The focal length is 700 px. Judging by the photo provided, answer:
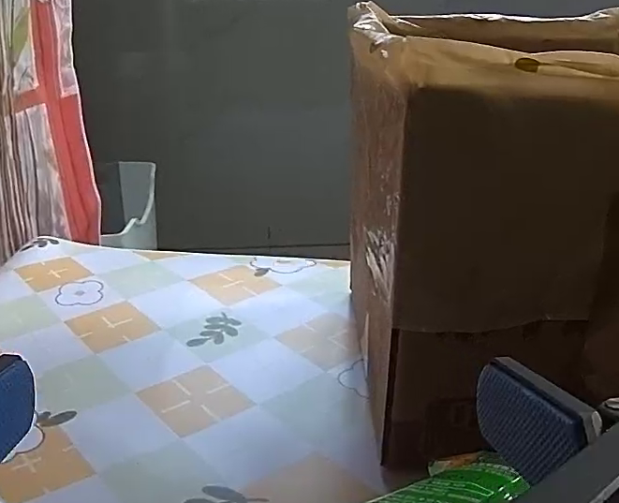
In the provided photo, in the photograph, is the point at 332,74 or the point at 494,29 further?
the point at 332,74

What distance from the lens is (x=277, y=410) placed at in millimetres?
418

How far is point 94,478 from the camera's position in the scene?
0.360m

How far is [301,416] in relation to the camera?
1.359 ft

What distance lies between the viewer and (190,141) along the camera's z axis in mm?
1547

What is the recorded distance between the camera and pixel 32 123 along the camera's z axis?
27.00 inches

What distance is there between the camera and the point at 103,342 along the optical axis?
47.9 cm

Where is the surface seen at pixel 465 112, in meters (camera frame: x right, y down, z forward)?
(0.064, -0.056, 0.277)

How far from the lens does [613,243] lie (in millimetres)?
306

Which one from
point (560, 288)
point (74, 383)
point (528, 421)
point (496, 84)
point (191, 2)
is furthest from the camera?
point (191, 2)

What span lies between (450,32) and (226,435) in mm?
294

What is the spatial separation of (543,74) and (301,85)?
127.4 cm

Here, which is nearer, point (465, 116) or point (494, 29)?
point (465, 116)

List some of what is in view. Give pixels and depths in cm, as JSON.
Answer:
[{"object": "box", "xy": [615, 220], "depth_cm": 30.1}, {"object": "checked tablecloth", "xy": [128, 340], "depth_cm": 48.3}]

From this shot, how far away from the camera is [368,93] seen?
0.342 meters

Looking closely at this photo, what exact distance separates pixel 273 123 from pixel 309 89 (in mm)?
110

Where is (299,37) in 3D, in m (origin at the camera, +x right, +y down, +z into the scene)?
(-0.019, -0.457, 1.460)

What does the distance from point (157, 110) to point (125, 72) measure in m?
0.112
